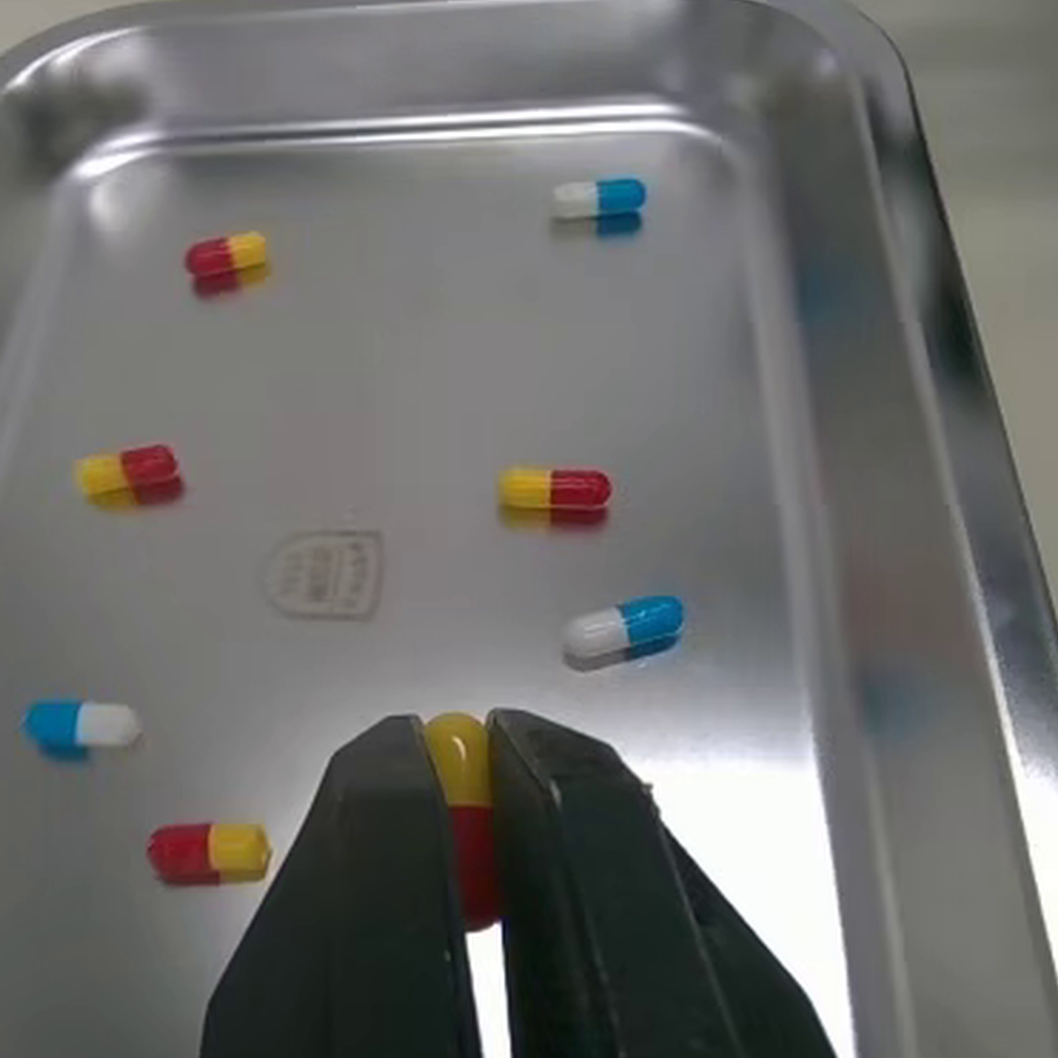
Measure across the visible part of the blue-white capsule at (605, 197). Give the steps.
True size ≈ 2.0 cm
Opposite edges: (553, 204), (646, 192)
Size in pixels = √((646 − 553)² + (204 − 192)²) = 94 px
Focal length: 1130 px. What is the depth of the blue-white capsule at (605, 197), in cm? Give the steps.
Depth = focal length × true size / size in pixels = 1130 × 2.0 / 94 = 24.0 cm
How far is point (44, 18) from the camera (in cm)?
31.5
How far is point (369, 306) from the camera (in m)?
0.247
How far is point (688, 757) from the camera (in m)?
0.183
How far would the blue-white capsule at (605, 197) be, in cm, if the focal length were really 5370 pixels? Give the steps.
Depth = focal length × true size / size in pixels = 5370 × 2.0 / 94 = 114.3 cm
